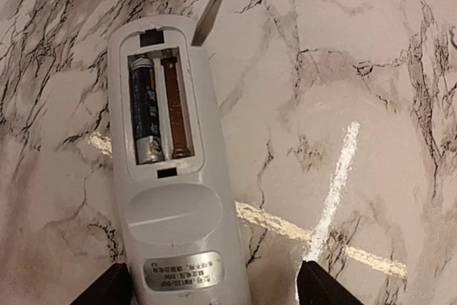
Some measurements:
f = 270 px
Q: What 3D move, in the hand's own frame, puts the fingertips on the silver label? [millimeters]
A: Left: 5 millimeters, then up: 11 millimeters, then back: 5 millimeters
